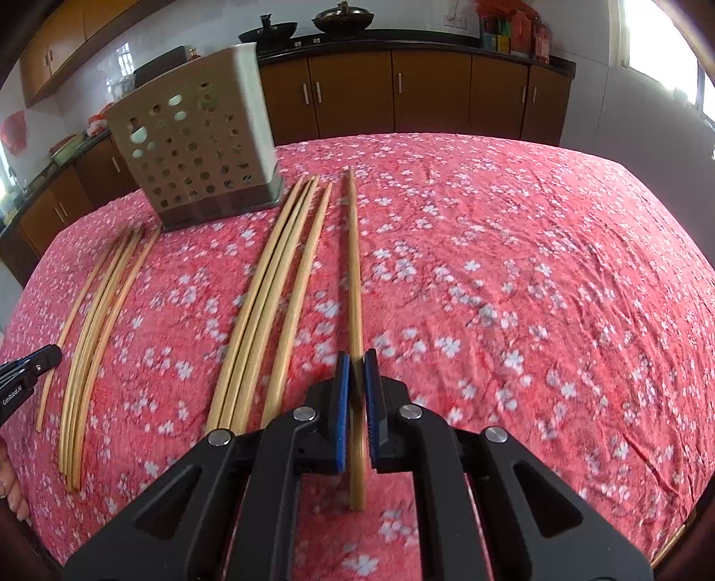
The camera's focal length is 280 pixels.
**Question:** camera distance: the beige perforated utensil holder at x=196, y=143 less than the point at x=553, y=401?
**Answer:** nope

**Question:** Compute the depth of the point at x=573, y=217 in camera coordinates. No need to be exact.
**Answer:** It's roughly 0.20 meters from the lens.

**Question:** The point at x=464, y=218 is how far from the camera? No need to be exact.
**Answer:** Close to 0.20 meters.

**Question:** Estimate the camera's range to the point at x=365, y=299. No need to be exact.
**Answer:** Approximately 0.16 meters.

